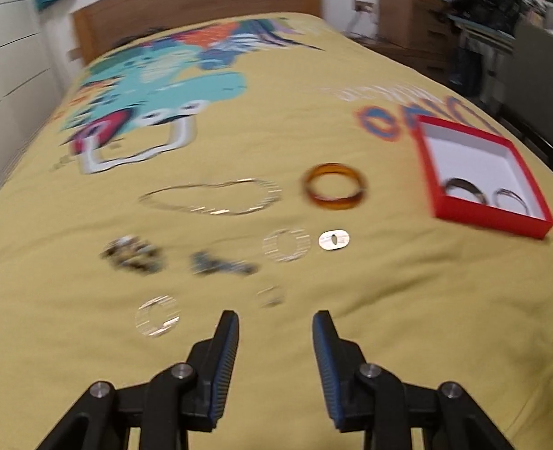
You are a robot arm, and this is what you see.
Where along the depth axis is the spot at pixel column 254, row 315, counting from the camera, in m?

about 0.241 m

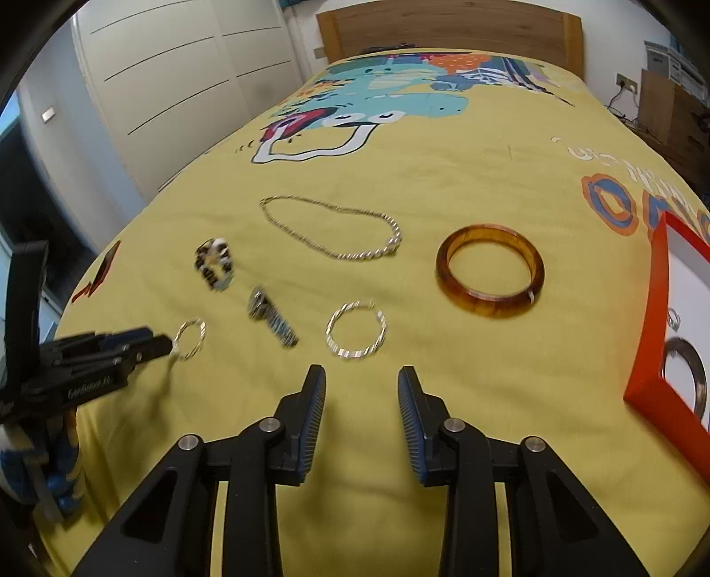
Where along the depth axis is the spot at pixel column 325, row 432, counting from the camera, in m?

about 0.137 m

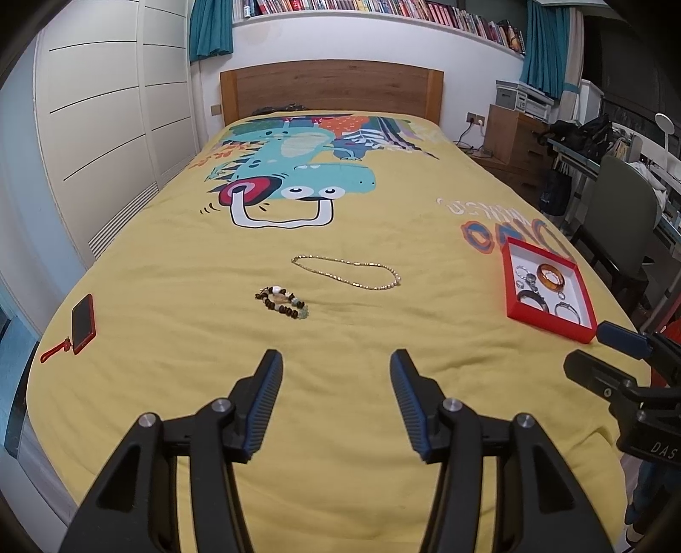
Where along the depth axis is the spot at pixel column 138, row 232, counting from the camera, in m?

about 0.578 m

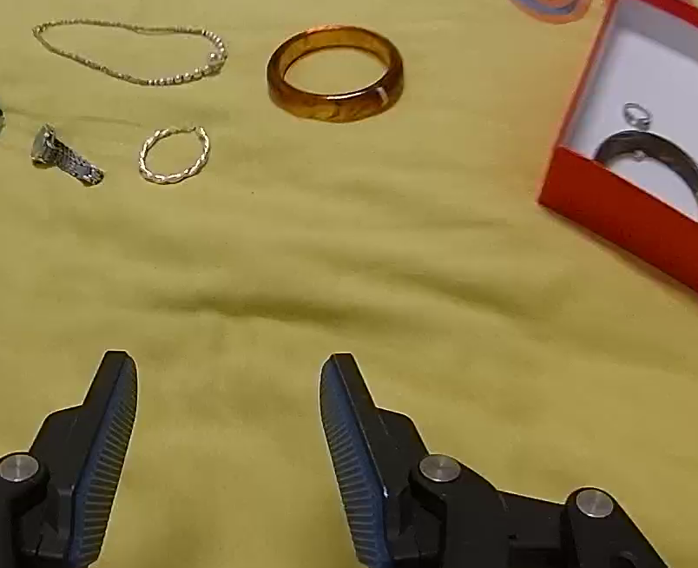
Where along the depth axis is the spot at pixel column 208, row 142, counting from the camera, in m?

about 0.263 m

